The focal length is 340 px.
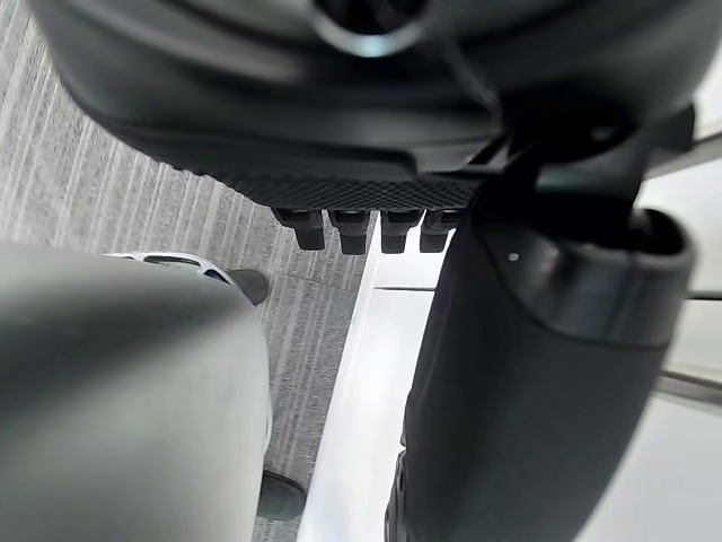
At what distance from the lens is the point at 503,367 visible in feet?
0.165

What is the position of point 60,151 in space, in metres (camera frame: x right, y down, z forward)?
(-0.496, -0.214, 0.520)

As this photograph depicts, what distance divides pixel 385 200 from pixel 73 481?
0.130 meters

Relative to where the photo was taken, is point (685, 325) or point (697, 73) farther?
point (685, 325)

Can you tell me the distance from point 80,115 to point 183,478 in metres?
0.670

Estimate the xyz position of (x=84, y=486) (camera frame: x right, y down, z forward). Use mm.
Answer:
(-94, 64, 107)

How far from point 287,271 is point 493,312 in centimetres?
57.6

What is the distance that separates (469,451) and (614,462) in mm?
21

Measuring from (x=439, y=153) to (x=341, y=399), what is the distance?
0.543m

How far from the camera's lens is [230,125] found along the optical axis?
0.049 m

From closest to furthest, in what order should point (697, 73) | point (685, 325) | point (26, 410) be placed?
point (697, 73)
point (26, 410)
point (685, 325)

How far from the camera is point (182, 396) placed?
119mm

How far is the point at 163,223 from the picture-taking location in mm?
557

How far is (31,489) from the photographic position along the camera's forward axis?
94 mm

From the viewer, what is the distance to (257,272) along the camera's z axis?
1.924 feet

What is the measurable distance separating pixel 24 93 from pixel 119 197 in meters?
0.208

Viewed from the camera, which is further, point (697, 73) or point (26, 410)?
point (26, 410)

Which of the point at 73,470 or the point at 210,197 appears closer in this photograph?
the point at 73,470

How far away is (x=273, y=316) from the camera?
0.596 meters

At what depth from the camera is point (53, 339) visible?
9.3 centimetres

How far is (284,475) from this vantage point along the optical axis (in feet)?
1.983

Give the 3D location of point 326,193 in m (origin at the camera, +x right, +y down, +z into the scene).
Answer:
(-0.012, -0.022, 0.079)

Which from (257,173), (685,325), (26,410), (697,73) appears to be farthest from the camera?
(685,325)
